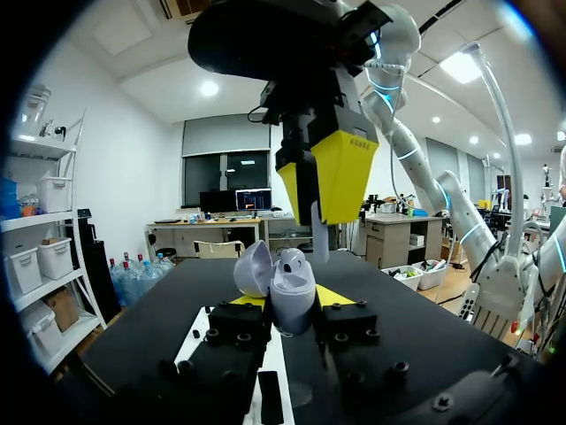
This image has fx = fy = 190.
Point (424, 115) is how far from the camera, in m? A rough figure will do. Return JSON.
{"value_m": 2.2}
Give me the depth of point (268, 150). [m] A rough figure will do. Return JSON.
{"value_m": 2.8}
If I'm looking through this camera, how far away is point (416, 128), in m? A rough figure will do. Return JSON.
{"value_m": 2.8}
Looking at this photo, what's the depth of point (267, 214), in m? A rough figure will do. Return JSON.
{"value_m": 2.5}
